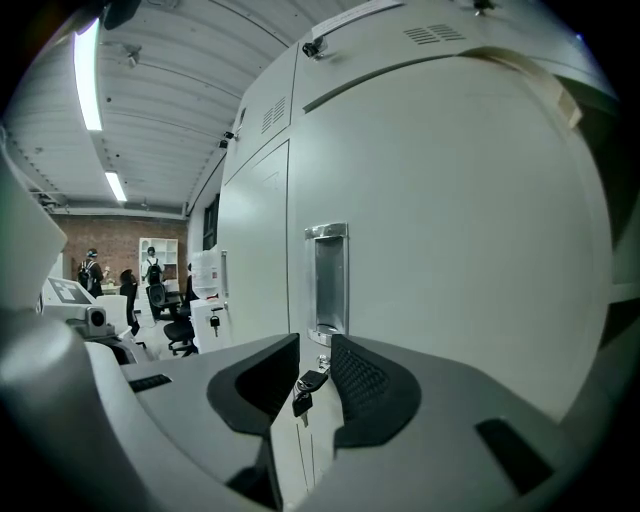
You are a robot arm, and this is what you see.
[request] What's the depth of point column 311, row 194 in this frame?
[reply] 155mm.
[request] What depth would a depth sensor at the camera report for point column 426, row 301?
[reply] 91mm.
[request] What's the depth of point column 320, row 276 in this frame?
[reply] 146mm.
[request] I need to know if point column 393, row 142 is closer than 46mm to the camera. Answer yes or no.
[reply] No.
